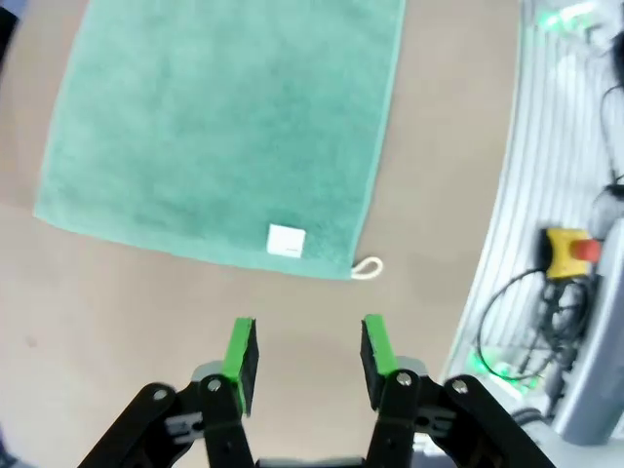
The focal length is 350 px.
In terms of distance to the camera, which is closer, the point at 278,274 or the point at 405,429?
the point at 405,429

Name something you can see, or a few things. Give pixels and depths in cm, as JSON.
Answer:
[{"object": "small white label", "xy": [285, 239], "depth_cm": 33.1}]

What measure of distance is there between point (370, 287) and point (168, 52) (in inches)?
12.13

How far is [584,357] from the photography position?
1.715 ft

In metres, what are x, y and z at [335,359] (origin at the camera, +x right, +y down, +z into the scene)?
(0.028, 0.123, 0.359)

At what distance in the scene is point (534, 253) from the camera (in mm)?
519

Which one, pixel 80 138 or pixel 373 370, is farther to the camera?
pixel 80 138

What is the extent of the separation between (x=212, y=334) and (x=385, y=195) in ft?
0.724

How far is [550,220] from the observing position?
0.515m

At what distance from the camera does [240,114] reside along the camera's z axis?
0.308m

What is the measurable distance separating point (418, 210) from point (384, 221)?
3.8cm

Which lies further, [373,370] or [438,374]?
[438,374]

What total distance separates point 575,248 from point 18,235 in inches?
29.91

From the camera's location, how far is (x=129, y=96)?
11.51 inches

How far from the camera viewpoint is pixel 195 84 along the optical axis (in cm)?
29.8

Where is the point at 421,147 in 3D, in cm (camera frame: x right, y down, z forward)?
(11.2, -9.4, 33.1)

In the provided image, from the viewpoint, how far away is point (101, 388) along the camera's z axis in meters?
0.339

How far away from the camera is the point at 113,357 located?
334 mm
